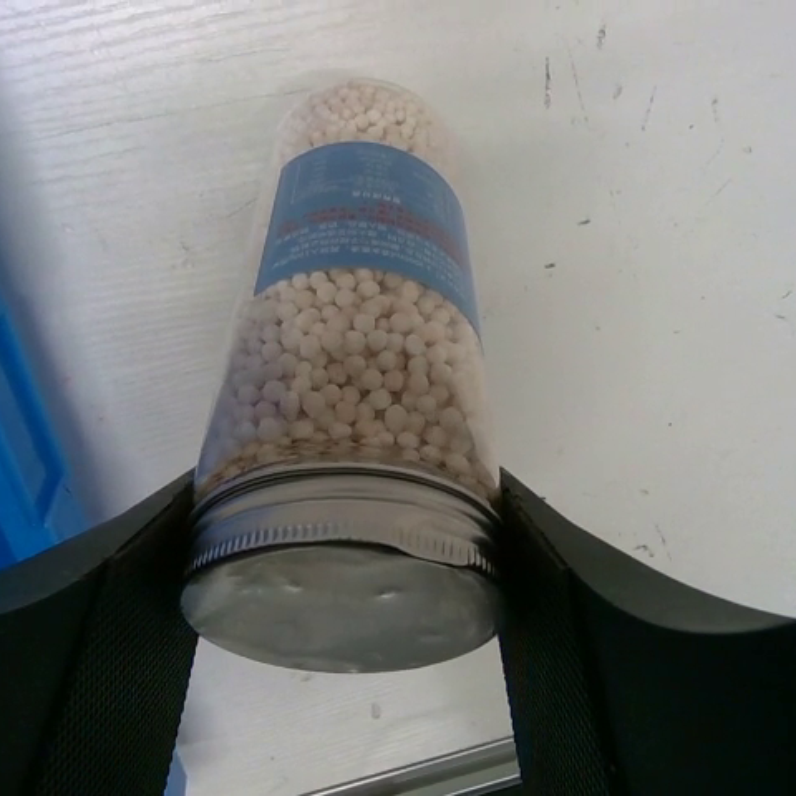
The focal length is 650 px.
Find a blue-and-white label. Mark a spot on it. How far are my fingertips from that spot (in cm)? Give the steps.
Where the fingertips would meet: pixel (352, 480), depth ≈ 14.9 cm
Blue-and-white label: pixel (359, 203), depth ≈ 15.3 cm
Ahead = object depth − fingertip depth = 15.3 − 14.9 = 0.4 cm
Right of the fingertips ≈ 0.1 cm
Down from the fingertips ≈ -6.5 cm
Straight-line distance = √(ahead² + right² + down²) = √(0.4² + 0.1² + (-6.5)²) = 6.5 cm
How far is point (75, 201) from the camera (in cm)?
22.8
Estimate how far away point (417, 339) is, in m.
0.128
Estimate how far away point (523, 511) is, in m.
0.115
